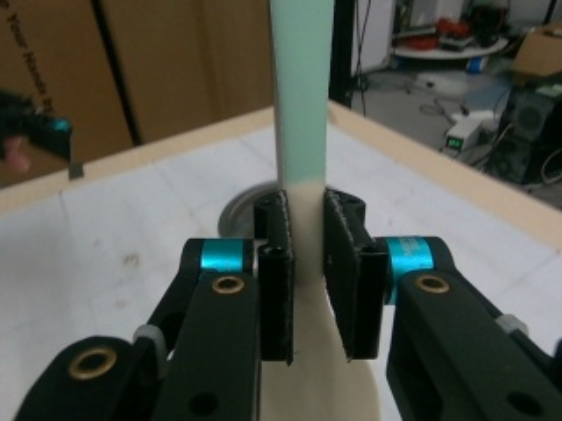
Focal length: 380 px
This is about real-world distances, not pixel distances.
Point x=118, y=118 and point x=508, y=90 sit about 2.24 m from each other.
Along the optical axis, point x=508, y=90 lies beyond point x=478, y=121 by 0.67 m.
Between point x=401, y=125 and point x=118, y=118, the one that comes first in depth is point x=118, y=118.
